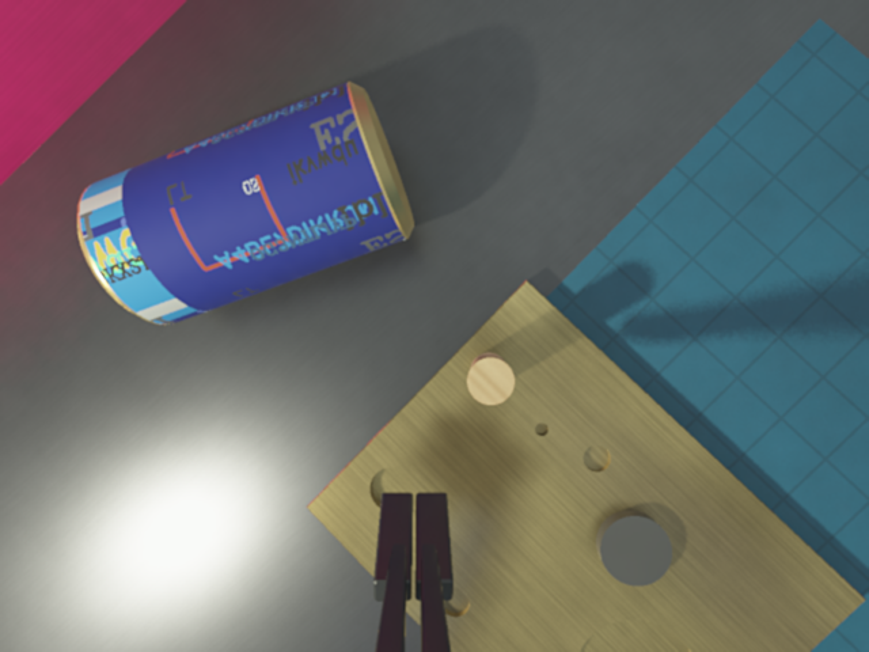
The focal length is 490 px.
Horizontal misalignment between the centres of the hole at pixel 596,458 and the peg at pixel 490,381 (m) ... 0.06
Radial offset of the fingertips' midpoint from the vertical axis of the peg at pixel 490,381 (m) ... 0.04
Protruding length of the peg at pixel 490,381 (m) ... 0.05
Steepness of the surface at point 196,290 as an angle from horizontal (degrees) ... 60
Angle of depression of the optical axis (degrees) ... 84
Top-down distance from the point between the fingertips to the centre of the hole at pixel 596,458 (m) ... 0.07
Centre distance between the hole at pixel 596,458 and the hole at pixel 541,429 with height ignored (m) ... 0.03
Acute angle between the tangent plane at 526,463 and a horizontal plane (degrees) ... 0
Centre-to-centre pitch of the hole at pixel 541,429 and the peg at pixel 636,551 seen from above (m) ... 0.06
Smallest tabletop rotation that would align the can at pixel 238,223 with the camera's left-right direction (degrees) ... 19
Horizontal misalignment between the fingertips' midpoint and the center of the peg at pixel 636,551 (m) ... 0.10
